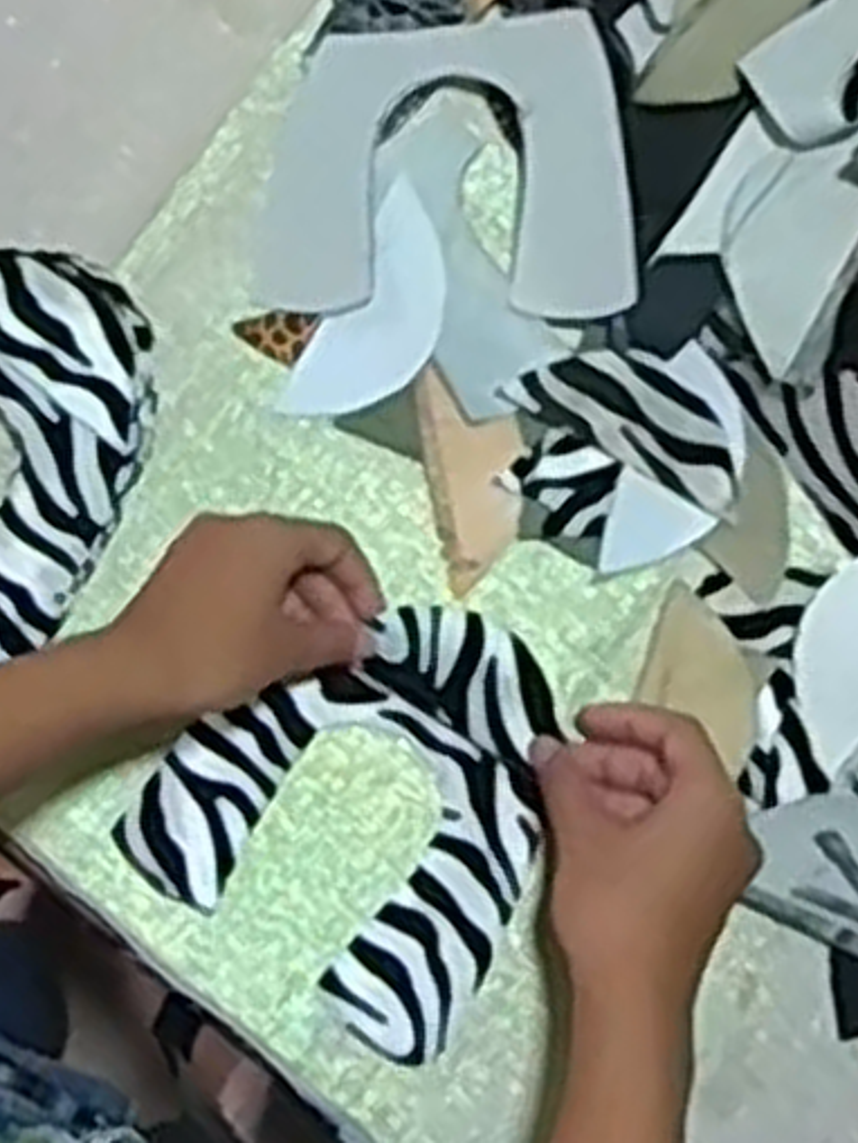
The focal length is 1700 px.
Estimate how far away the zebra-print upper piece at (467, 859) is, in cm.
65.8
